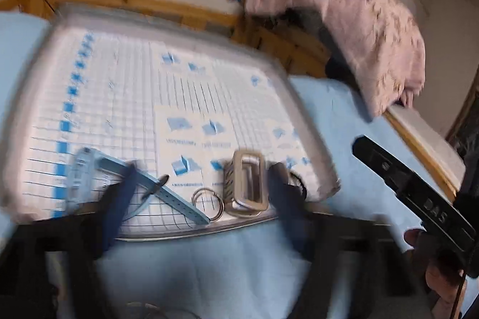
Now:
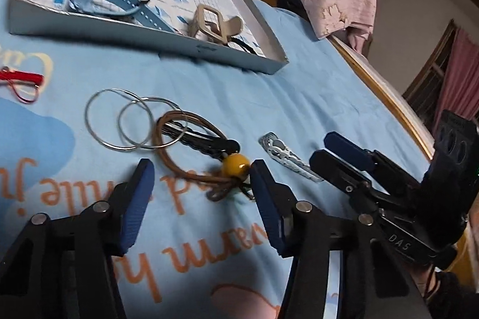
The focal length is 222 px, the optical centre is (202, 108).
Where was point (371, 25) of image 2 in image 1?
[423, 80]
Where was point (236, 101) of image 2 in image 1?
[271, 280]
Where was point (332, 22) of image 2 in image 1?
[387, 95]
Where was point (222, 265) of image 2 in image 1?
out of view
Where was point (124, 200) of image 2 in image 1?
on the gripper
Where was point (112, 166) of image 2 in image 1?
out of view
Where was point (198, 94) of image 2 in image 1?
[227, 287]
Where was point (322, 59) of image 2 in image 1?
hidden
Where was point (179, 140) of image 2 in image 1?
out of view
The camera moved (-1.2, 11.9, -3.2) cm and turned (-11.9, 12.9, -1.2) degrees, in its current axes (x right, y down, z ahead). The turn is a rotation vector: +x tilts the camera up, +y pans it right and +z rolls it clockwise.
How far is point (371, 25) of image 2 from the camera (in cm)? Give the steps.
In image 1: (423, 80)
Lens distortion: too large to triangulate
Depth by eye ≈ 58.0 cm
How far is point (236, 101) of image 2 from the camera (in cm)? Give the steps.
In image 1: (271, 280)
Lens distortion: too large to triangulate
Depth by eye ≈ 20.6 cm
